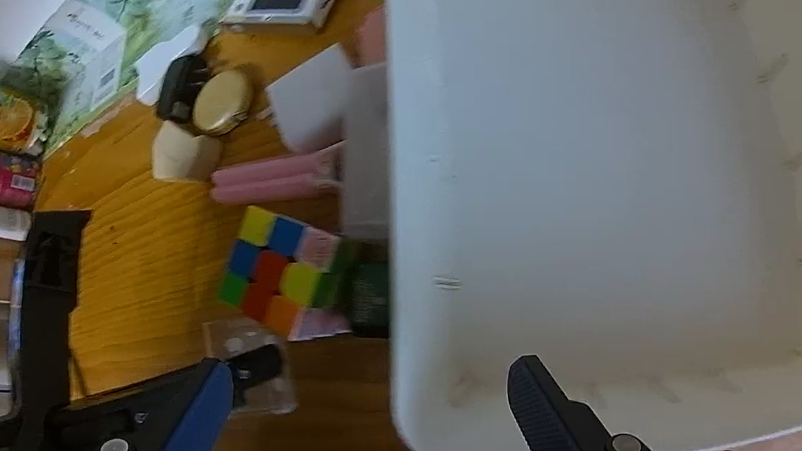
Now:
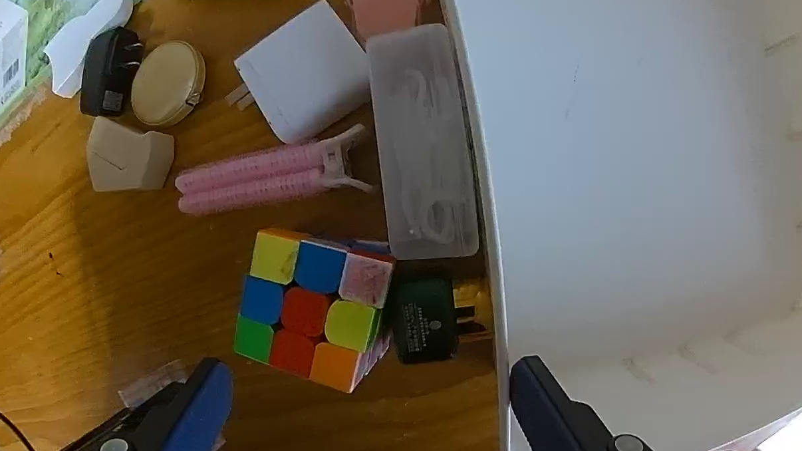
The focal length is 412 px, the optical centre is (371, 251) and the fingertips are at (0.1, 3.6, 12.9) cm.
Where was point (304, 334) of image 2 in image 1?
[266, 287]
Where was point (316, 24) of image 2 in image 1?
[325, 61]
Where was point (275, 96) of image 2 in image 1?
[289, 114]
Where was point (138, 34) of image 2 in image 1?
[208, 62]
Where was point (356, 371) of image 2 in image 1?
[300, 323]
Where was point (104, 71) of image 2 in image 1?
[175, 87]
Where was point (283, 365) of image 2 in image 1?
[249, 312]
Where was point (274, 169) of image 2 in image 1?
[282, 170]
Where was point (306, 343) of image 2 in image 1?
[266, 295]
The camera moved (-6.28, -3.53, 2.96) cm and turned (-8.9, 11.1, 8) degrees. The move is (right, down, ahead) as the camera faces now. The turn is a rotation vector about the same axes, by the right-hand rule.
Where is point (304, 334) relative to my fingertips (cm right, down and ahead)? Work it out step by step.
Same point in image 1: (266, 287)
Lens distortion: small
Without the rotation = (266, 287) rotated by (8.9, -11.1, -8) degrees = (178, 244)
Shift in x = 178 − 304 = -126 px
Pixels from centre = 178 − 371 = -193 px
Depth = (focal length × move right − pixels from centre × move ahead) ÷ shift = (412 × (-6.28) − (-193) × 2.96) ÷ (-126) = (-2587.36 − (-571.28)) ÷ (-126) = -2016.08 ÷ (-126) = 16.0 cm
Right of the camera = (x − centre x) × depth ÷ focal length = (304 − 371) × 16.0 ÷ 412 = -2.6 cm
Down from the camera = (y − centre y) × depth ÷ focal length = (334 − 251) × 16.0 ÷ 412 = 3.2 cm
From the fingertips = (right, down, depth) − fingertips = (-2.6, 3.2, 16.0) − (0.1, 3.6, 12.9) = (-2.7, -0.4, 3.1) cm
Would closing now pinch that exact spot? no
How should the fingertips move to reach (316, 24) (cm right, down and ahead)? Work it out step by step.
Same point in image 1: (325, 61)
Lens distortion: large, but it has little effect on this depth
Without the rotation = (325, 61) rotated by (8.9, -11.1, -8) degrees = (198, -20)
Shift in x = 198 − 316 = -118 px
Pixels from centre = 198 − 371 = -173 px
Depth = (focal length × move right − pixels from centre × move ahead) ÷ shift = (412 × (-6.28) − (-173) × 2.96) ÷ (-118) = (-2587.36 − (-512.08)) ÷ (-118) = -2075.28 ÷ (-118) = 17.6 cm
Right of the camera ≈ -2.7 cm
Down from the camera ≈ -11.0 cm
From the fingertips = (right, down, depth) − fingertips = (-2.7, -11.0, 17.6) − (0.1, 3.6, 12.9) = (-2.8, -14.6, 4.7) cm
Would closing now pinch that exact spot? no
